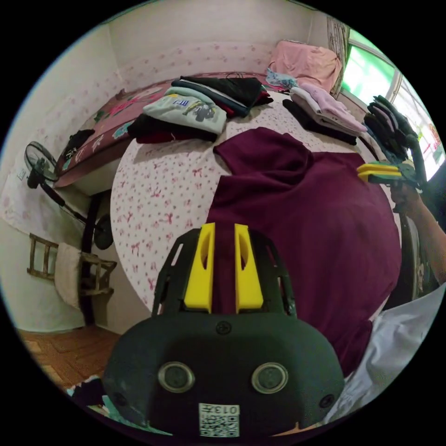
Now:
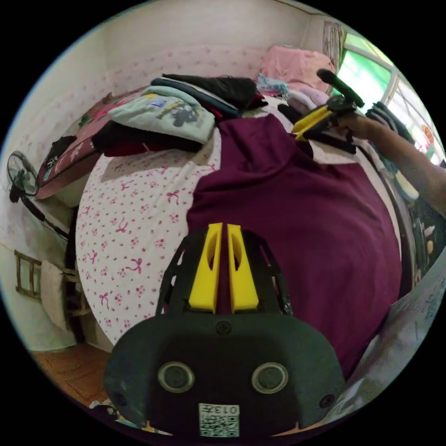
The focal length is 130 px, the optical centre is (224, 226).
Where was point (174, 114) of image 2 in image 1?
[196, 111]
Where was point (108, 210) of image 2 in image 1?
[143, 182]
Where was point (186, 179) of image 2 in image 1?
[207, 160]
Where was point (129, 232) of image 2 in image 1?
[163, 196]
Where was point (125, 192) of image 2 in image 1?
[157, 169]
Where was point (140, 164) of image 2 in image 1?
[168, 150]
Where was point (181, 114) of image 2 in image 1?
[201, 111]
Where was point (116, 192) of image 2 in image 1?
[149, 170]
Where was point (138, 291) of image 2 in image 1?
[167, 237]
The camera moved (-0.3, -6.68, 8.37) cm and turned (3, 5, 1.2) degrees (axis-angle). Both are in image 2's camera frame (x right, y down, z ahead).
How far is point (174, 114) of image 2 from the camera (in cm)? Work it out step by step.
Match in image 1: (196, 111)
Lens distortion: too large to triangulate
Depth by eye ≈ 21.1 cm
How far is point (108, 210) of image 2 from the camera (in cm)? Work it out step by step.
Match in image 1: (143, 182)
Lens distortion: too large to triangulate
Depth by eye ≈ 22.3 cm
